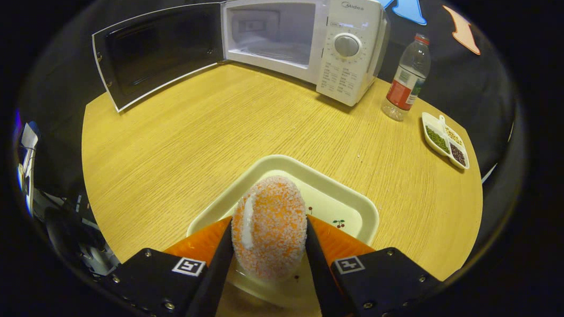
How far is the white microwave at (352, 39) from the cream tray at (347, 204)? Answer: 10.3 inches.
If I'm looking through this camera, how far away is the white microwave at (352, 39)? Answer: 7.1 inches.
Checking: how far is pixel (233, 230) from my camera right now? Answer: 4.4 inches.
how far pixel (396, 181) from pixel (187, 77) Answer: 19.6 inches.
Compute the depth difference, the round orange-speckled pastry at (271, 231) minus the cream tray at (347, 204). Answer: -2.8 inches.
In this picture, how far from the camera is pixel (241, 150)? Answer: 8.4 inches.
